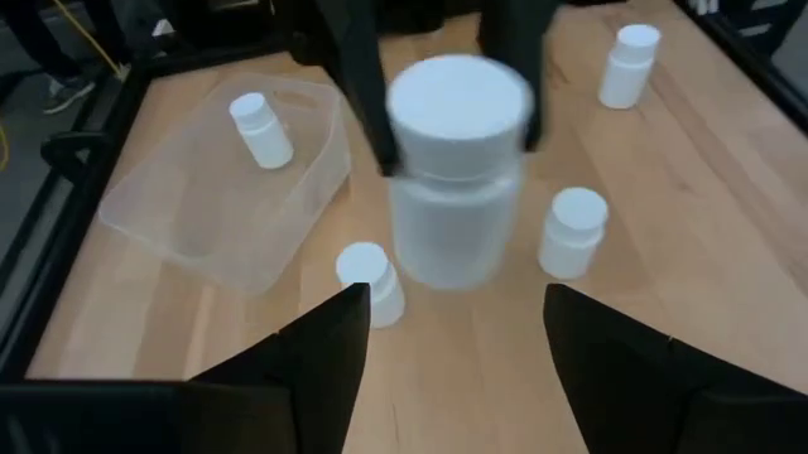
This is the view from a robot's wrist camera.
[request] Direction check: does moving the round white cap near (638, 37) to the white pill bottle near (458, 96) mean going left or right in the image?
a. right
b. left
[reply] b. left
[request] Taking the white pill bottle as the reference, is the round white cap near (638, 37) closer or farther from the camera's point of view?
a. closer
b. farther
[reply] b. farther
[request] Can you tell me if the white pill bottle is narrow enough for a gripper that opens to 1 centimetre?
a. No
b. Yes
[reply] a. No
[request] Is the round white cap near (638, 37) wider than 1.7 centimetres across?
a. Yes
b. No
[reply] a. Yes
